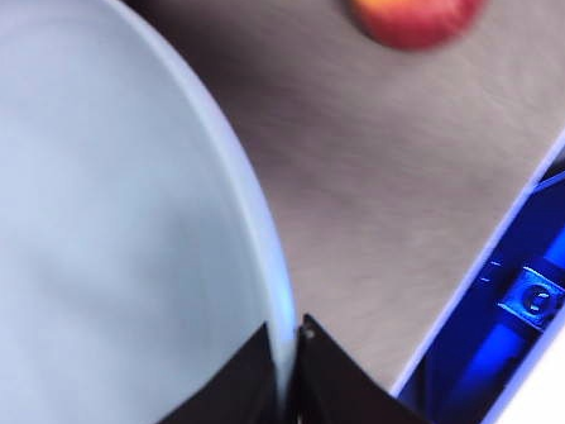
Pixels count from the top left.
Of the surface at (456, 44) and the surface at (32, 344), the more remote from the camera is the surface at (456, 44).
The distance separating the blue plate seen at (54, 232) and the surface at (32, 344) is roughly 4.4 cm.
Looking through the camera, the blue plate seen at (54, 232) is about 19.9 cm away.
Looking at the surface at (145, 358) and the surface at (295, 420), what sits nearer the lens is the surface at (295, 420).
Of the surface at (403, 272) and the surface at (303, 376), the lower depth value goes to the surface at (303, 376).
